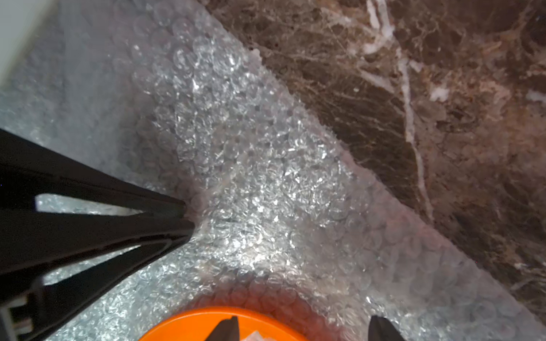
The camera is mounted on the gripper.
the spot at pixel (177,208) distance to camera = 14 centimetres.
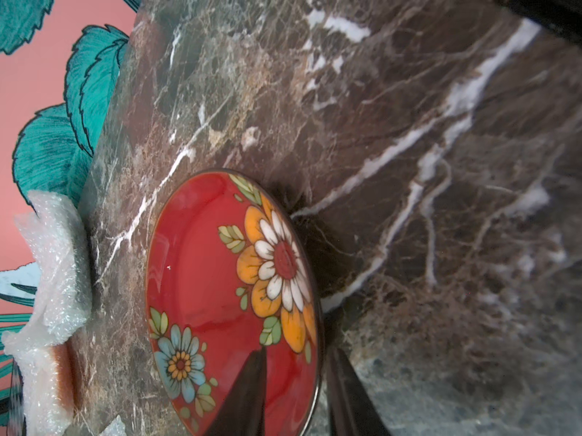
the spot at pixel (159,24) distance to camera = 22 centimetres.
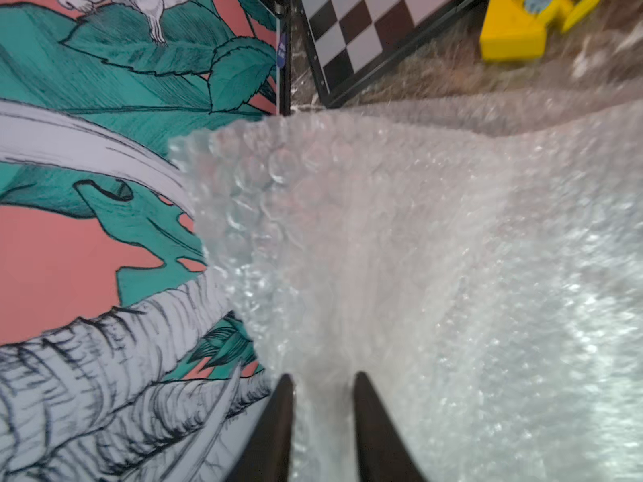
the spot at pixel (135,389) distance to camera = 27 centimetres.
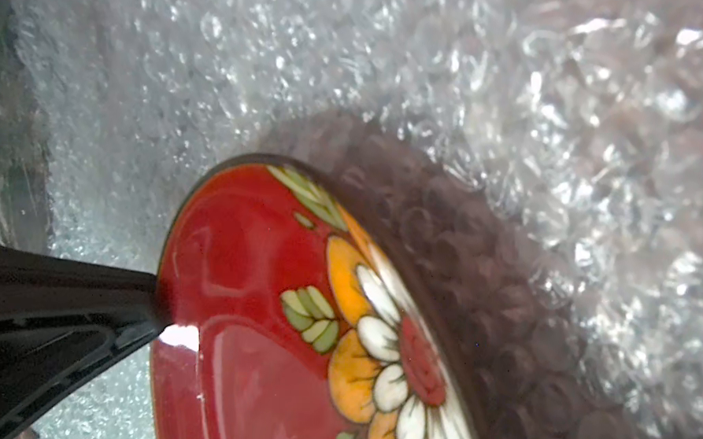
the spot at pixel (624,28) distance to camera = 8 centimetres.
